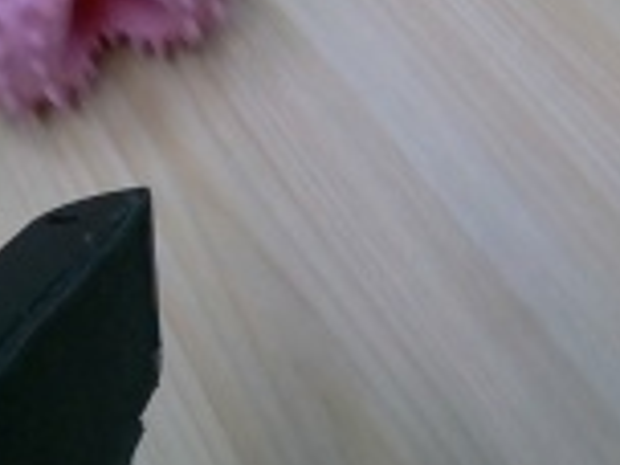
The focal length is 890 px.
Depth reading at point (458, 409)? Somewhere near 15.1 centimeters.
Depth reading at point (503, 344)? Somewhere near 15.6 centimeters.
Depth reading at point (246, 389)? Somewhere near 15.5 centimeters.
